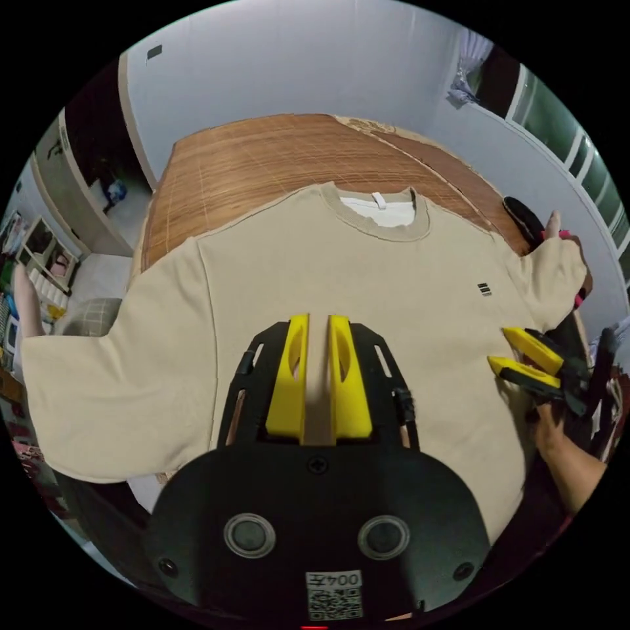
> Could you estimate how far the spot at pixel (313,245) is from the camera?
It's 0.225 m away.
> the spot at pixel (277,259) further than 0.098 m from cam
Yes.
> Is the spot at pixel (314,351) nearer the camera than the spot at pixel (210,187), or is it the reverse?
The spot at pixel (314,351), by the look of it.
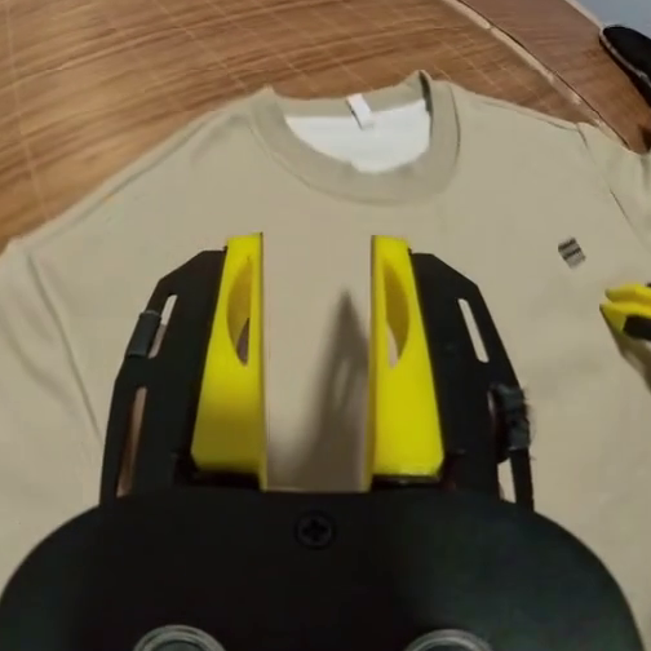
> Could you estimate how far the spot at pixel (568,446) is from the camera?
It's 0.248 m away.
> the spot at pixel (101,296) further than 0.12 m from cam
Yes.
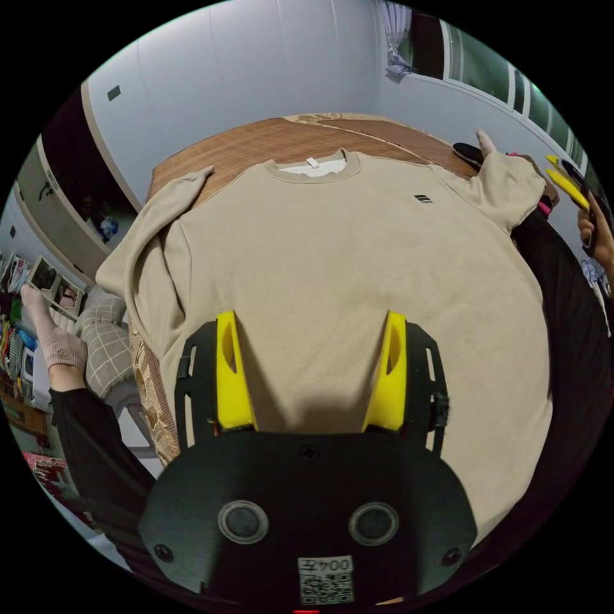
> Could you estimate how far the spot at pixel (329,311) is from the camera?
It's 0.178 m away.
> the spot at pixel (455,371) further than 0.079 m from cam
Yes.
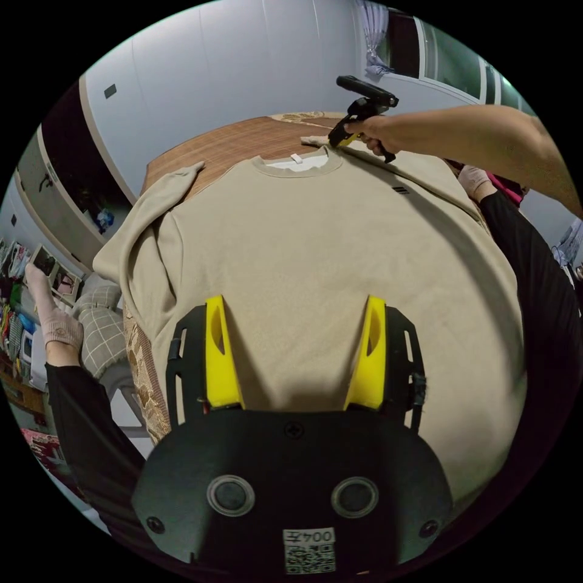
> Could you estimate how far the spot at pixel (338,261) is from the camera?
It's 0.197 m away.
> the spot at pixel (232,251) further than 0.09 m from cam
Yes.
